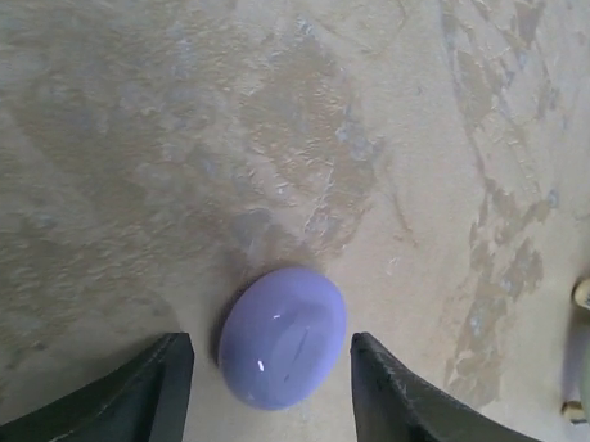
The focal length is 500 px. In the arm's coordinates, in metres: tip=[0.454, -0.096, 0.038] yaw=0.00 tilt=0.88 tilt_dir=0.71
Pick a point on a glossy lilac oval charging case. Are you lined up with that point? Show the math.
Glossy lilac oval charging case: pixel (280, 338)
Going straight down, the gripper lands at: (264, 342)
Offset right in the image ≈ 0.006 m
Offset up in the image ≈ -0.001 m
Image right, in the arm's axes = (cos(yaw), sin(yaw)) = (cos(0.00), sin(0.00)) = (1.000, 0.000)
Image up, in the arm's axes = (-sin(yaw), cos(yaw)) = (0.000, 1.000)
Move = offset right × image right + offset up × image up = 0.006 × (1.000, 0.000) + (-0.001) × (0.000, 1.000) = (0.006, -0.001) m
Goal = tip + move = (0.454, -0.096) + (0.006, -0.001) = (0.460, -0.097) m
Distance to move = √(0.006² + (-0.001)²) = 0.006 m
Lined up (within 0.02 m)? 0.006 < 0.02, so yes
